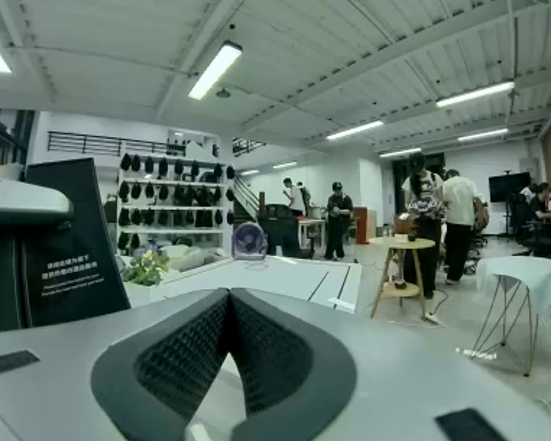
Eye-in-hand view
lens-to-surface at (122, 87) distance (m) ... 2.5
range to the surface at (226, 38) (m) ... 1.9
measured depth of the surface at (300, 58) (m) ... 2.4
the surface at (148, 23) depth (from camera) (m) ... 1.4
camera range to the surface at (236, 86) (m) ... 3.0
